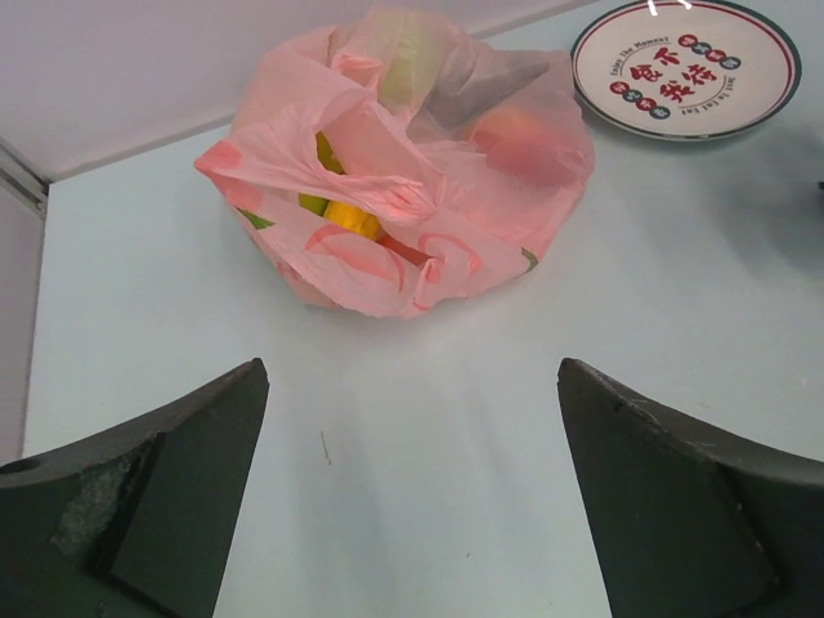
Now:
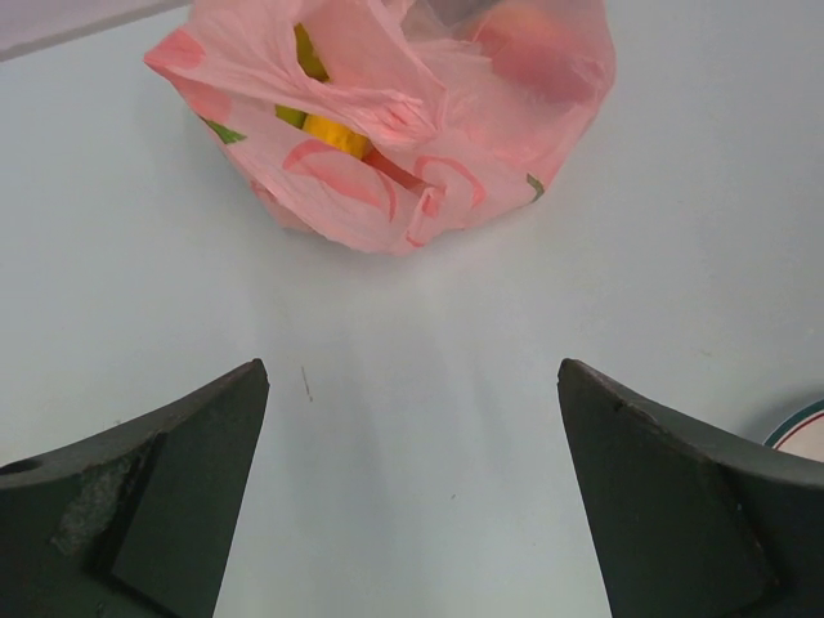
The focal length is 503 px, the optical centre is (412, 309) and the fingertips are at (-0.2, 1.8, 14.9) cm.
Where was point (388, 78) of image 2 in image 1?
[393, 169]
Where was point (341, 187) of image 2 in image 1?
[356, 263]
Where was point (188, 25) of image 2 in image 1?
[230, 136]
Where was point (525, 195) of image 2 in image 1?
[520, 265]
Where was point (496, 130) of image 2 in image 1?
[491, 212]
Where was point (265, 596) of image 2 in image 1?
out of view
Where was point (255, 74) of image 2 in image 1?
[283, 170]
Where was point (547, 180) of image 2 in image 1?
[540, 253]
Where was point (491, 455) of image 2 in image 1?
[503, 511]
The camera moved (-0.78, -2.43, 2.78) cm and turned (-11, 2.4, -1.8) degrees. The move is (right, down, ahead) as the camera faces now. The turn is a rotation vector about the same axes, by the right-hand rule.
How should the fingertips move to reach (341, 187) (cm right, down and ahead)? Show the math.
Same point in image 1: (356, 263)
Lens distortion: small
Without the rotation = (356, 263) rotated by (11, -2.4, 1.8) degrees = (335, 160)
Disparity in y = 160 - 187 = -27 px
Pixels from centre = 160 - 309 = -149 px
Depth = (focal length * move down - pixels from centre * move ahead) / disparity = (503 * (-2.43) - (-149) * 2.78) / (-27) = (-1222.29 - (-414.22)) / (-27) = -808.07 / (-27) = 29.9 cm
Right of the camera = (x - centre x) * depth / focal length = (341 - 412) * 29.9 / 503 = -4.2 cm
Down from the camera = (y - centre y) * depth / focal length = (187 - 309) * 29.9 / 503 = -7.3 cm
From the fingertips = (right, down, depth) - fingertips = (-4.2, -7.3, 29.9) - (-0.2, 1.8, 14.9) = (-4.0, -9.1, 15.0) cm
Between the fingers? no
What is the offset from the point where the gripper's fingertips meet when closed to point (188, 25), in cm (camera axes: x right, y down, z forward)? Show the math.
Same point in image 1: (230, 136)
Lens distortion: small, but the point shifts too little to triangulate reliably
Depth by eye ~ 24.7 cm
Right of the camera ~ -11.1 cm
Down from the camera ~ -14.1 cm
From the fingertips = (right, down, depth) - fingertips = (-11.1, -14.1, 24.7) - (-0.2, 1.8, 14.9) = (-10.9, -15.9, 9.8) cm
Between the fingers? no
